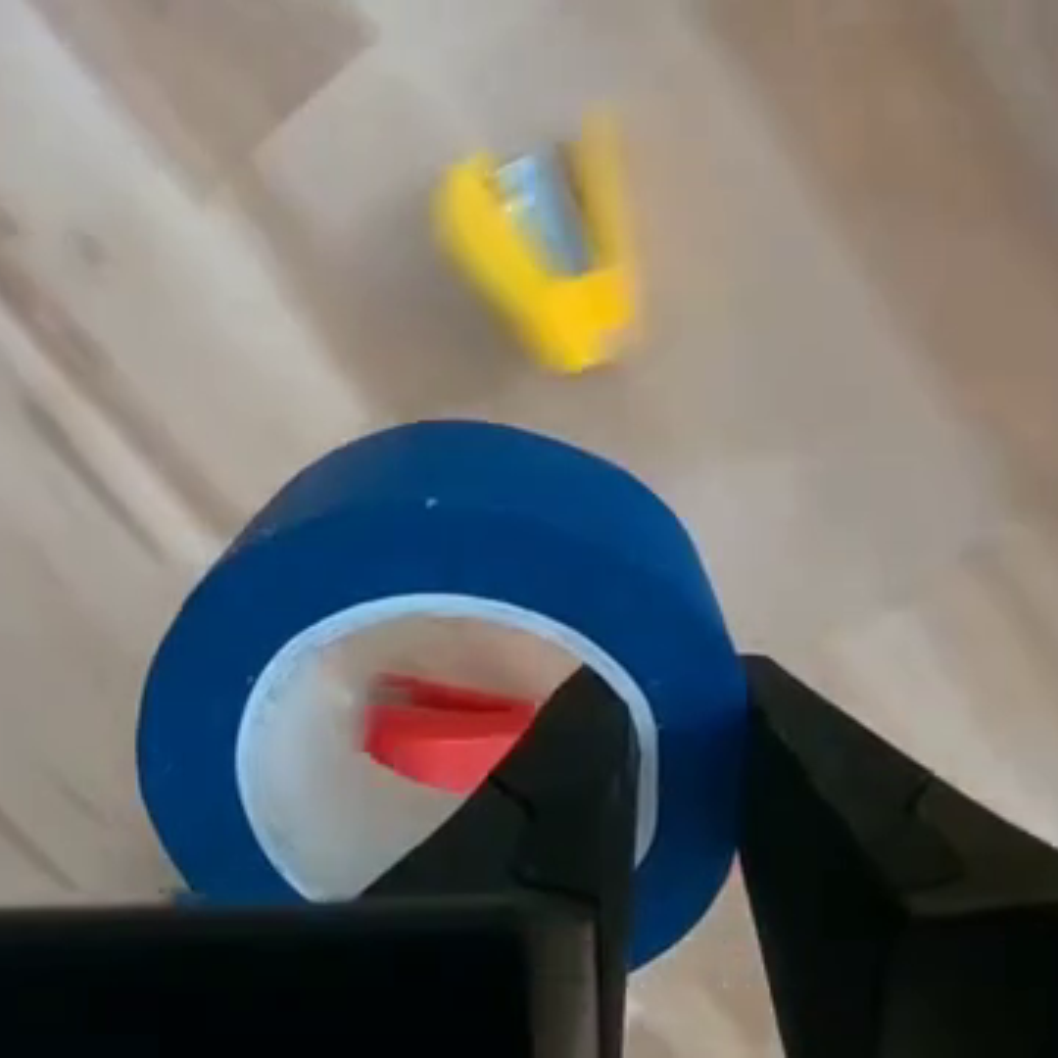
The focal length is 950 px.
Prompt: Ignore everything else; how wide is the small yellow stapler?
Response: 3.1 centimeters

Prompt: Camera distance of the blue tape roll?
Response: 8.4 centimeters

